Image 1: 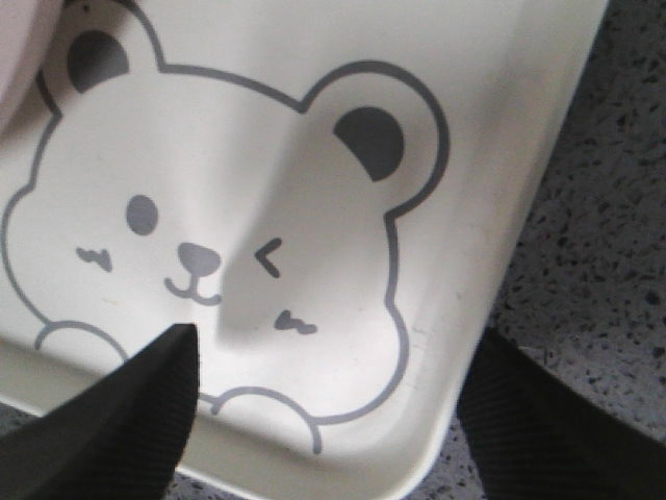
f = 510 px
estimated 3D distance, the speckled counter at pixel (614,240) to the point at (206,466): 121 mm
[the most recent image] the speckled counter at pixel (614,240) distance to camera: 126 mm
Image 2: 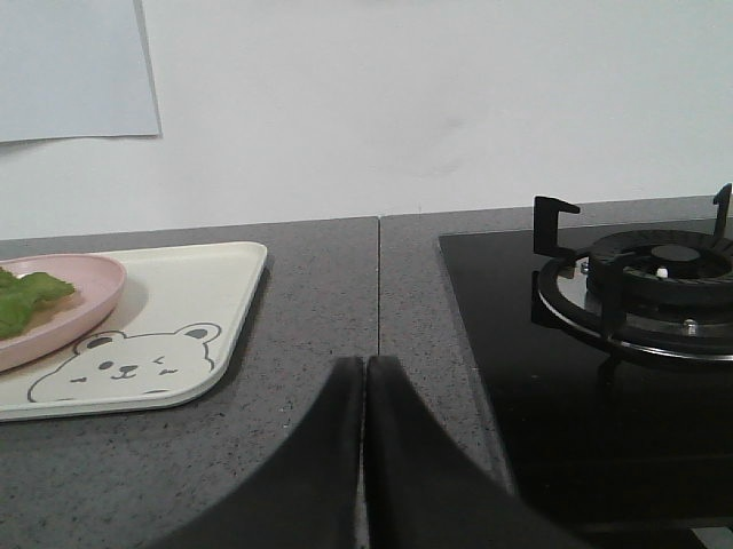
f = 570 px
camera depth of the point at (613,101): 634 mm
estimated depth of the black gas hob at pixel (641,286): 379 mm
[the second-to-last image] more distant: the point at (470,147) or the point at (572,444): the point at (470,147)
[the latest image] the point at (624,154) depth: 656 mm
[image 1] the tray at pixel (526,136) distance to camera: 114 mm
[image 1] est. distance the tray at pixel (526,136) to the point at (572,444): 66 mm
